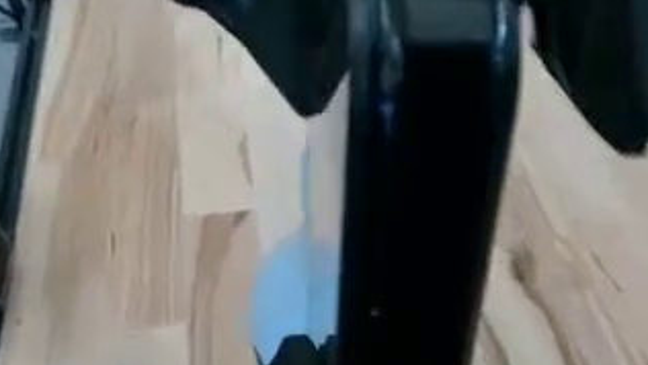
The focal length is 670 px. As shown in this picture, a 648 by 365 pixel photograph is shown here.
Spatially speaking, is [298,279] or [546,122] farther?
[546,122]

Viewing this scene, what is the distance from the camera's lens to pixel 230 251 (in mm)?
368

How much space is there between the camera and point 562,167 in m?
0.422

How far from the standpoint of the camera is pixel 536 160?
425mm

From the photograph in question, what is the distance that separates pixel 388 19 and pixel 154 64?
1.504 ft

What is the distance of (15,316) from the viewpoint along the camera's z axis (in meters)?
0.333

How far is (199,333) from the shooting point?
33.0 centimetres

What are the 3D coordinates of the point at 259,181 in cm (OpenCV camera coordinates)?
(-4.0, 0.0, 40.6)

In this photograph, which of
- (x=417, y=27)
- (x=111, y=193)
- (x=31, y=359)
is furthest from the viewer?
(x=111, y=193)

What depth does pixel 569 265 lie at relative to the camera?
0.368 meters

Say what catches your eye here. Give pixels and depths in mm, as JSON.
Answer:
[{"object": "thin black smartphone", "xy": [423, 191], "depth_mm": 54}]

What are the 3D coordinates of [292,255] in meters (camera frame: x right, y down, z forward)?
(-0.018, 0.041, 0.366)

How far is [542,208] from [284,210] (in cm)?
15.1

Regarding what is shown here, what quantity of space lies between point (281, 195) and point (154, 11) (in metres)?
0.225

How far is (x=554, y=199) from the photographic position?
403mm

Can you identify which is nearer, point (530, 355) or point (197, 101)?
point (530, 355)

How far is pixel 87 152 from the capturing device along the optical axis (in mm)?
421

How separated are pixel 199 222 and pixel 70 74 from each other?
0.176 m
